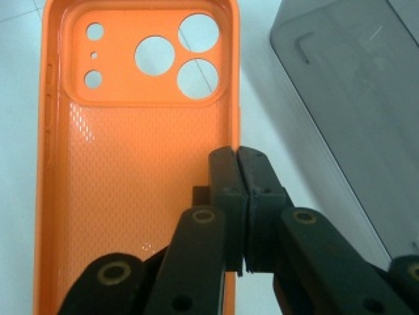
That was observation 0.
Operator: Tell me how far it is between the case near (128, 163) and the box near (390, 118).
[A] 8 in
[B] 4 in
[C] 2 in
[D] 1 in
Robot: A
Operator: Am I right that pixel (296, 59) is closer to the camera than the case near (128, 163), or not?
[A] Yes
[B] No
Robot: B
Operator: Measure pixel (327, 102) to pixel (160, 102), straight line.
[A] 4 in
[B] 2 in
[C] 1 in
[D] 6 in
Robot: D
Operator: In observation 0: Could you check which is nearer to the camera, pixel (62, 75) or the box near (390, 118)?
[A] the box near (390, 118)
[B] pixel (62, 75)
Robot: B
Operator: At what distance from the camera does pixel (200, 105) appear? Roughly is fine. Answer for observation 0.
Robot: 4 in
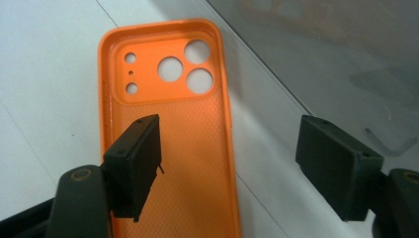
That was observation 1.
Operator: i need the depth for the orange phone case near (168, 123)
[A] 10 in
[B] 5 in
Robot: B
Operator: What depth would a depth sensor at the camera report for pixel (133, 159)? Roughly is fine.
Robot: 3 in
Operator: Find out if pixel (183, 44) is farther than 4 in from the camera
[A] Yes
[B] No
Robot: A
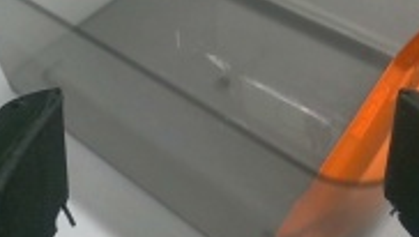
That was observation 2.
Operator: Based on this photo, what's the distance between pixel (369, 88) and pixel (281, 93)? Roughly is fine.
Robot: 2 in
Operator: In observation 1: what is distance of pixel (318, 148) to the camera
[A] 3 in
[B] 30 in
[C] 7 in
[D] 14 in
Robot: A
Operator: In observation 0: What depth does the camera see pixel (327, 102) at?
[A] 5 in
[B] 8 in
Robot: B
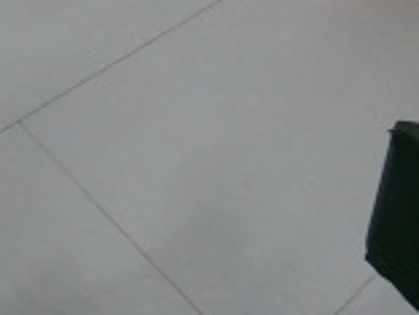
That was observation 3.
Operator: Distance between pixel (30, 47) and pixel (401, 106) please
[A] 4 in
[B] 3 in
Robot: A
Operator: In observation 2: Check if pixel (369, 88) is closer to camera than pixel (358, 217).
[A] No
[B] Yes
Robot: A
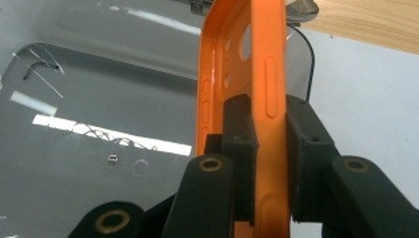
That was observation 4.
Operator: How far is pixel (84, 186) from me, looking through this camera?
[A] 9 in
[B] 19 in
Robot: A
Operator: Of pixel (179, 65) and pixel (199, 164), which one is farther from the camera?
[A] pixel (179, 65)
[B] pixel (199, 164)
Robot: A
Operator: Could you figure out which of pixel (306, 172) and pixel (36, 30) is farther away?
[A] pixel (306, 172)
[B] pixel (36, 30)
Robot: B
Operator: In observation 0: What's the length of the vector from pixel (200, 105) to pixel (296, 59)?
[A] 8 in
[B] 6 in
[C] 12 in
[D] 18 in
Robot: B
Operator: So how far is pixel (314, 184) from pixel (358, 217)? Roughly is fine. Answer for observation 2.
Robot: 1 in
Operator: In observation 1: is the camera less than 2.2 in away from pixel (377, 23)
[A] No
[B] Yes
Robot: A
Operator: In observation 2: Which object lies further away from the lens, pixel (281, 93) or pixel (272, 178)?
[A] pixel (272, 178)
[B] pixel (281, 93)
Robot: B
